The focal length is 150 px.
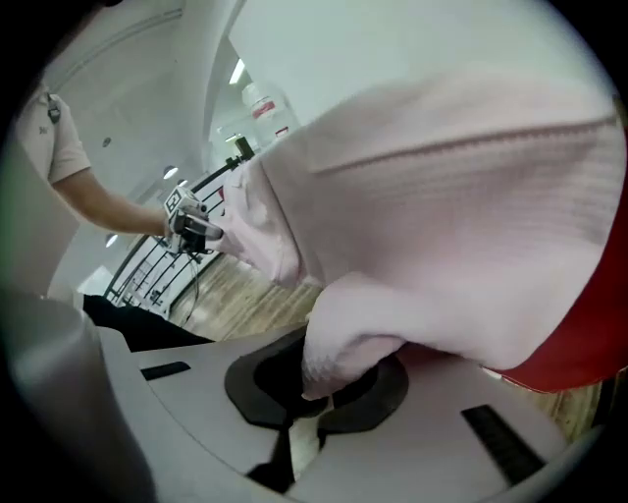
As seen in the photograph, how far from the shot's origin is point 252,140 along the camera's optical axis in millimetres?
2017

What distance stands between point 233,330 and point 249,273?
21.48 inches

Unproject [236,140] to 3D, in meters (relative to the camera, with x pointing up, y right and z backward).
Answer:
(1.628, -1.249, -1.747)

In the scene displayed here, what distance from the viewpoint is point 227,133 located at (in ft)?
8.766

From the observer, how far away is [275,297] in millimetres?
1034

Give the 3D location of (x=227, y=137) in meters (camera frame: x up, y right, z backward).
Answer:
(2.784, -2.304, -2.768)

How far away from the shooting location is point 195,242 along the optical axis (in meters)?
0.317

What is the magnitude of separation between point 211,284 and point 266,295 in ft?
3.476

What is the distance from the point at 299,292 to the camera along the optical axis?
97.6 centimetres

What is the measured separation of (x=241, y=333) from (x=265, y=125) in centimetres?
152.0

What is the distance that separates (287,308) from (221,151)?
423.4cm

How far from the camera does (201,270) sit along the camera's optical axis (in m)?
1.874

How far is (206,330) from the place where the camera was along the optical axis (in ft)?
3.689

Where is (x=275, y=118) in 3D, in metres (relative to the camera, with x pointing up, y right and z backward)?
(0.908, -0.313, -0.800)

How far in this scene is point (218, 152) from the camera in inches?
115.50

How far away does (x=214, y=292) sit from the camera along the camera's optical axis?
1433 mm
